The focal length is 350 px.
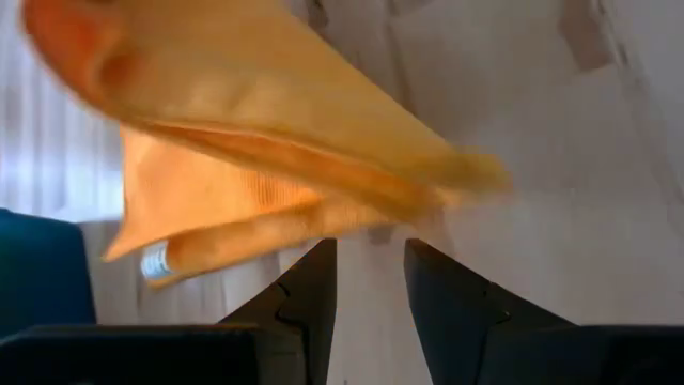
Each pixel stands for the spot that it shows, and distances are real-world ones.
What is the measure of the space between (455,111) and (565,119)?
4.6cm

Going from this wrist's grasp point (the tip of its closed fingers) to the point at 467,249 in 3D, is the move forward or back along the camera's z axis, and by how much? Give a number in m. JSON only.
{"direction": "forward", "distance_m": 0.048}

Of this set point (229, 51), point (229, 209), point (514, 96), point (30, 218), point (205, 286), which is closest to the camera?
point (229, 51)

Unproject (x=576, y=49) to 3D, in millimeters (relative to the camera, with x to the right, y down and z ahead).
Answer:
(100, -63, 147)

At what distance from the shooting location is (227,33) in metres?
0.13

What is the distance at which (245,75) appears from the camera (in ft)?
0.43

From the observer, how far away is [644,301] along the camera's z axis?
12.8 cm

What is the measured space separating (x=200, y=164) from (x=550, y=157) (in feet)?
0.60

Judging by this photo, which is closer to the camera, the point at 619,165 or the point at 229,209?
the point at 619,165

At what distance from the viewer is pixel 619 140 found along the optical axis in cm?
13.7

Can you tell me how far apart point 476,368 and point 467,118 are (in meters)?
0.13

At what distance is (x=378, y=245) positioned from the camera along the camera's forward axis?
177 millimetres

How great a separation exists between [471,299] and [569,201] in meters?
0.10

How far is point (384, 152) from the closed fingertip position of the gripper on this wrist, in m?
0.04

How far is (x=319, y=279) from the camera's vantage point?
2.95 inches

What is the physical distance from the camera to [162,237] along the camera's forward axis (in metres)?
0.22

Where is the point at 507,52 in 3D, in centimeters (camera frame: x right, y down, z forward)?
(7.5, -6.6, 16.0)

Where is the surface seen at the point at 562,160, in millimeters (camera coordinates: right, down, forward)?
(92, -15, 145)

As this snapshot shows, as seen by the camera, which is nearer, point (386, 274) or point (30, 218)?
point (386, 274)

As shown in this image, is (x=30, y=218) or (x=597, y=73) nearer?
(x=597, y=73)

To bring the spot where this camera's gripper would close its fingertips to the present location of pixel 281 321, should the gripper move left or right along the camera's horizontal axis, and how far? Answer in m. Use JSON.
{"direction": "left", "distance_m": 0.021}

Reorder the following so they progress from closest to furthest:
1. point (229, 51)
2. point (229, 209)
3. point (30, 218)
point (229, 51)
point (229, 209)
point (30, 218)

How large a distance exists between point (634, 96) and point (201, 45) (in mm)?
171

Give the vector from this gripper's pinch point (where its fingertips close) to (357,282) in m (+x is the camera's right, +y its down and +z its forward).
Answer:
(-0.003, 0.026, 0.070)

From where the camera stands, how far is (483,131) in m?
0.16

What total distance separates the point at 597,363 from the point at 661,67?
0.497ft

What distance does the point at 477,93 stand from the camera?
0.16 meters
